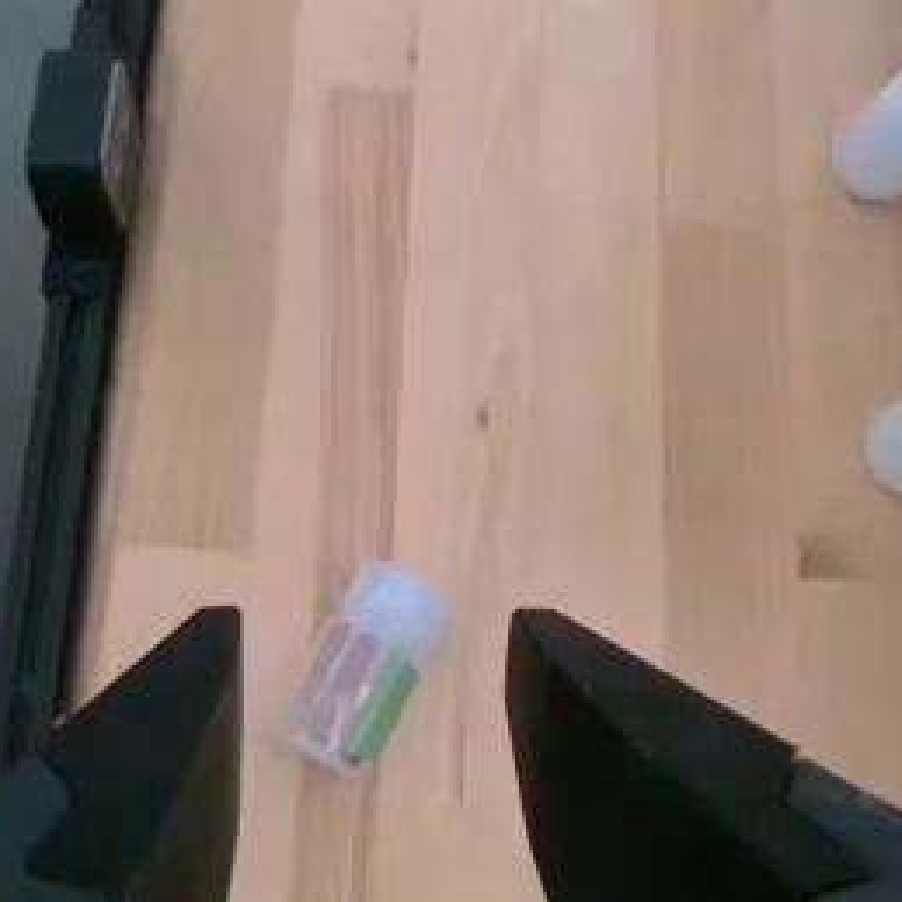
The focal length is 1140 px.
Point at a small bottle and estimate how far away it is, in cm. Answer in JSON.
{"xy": [377, 646], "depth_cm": 34.2}
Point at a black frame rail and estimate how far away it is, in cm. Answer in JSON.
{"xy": [85, 141], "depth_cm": 35.3}
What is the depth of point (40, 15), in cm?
136.1
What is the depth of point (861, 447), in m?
0.400
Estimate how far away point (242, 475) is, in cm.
38.6
